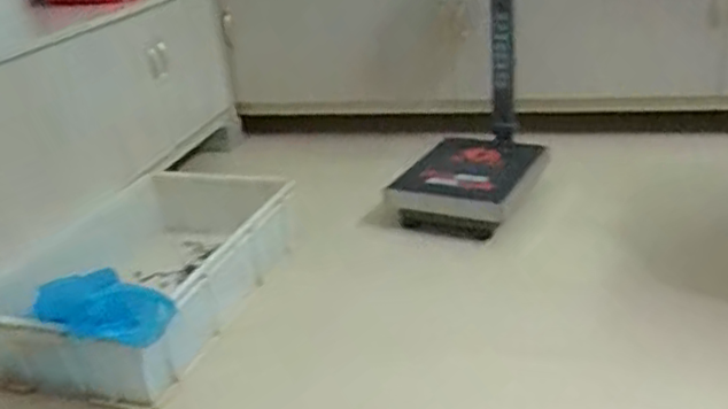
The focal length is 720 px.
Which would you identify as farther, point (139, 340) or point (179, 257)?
point (179, 257)

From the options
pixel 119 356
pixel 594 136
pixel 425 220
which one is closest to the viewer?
pixel 119 356

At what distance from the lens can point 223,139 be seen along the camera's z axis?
8.496 ft

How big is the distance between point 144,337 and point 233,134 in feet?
4.631

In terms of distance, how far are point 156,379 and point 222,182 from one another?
56.8cm

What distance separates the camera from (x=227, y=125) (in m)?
2.482

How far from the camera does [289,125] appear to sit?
2500 mm

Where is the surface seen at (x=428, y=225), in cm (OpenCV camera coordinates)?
(16.0, 5.2, 177.4)

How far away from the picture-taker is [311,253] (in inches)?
65.36

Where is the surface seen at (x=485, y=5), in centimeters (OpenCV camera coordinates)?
(36.0, -59.2, 214.1)

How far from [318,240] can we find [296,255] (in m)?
0.063

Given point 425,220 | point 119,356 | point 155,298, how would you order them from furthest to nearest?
point 425,220, point 119,356, point 155,298

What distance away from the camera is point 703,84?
2136 mm

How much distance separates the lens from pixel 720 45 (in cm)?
209.5

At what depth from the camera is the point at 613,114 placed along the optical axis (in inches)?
84.97

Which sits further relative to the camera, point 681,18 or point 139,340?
point 681,18

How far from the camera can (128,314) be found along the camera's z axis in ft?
4.106

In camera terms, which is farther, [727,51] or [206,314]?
[727,51]

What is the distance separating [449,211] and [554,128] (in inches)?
22.11

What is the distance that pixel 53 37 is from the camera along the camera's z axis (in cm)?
167.7

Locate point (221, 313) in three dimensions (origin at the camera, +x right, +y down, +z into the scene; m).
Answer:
(-0.309, 0.235, 1.561)

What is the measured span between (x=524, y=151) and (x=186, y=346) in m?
1.047

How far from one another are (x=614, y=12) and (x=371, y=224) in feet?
3.398
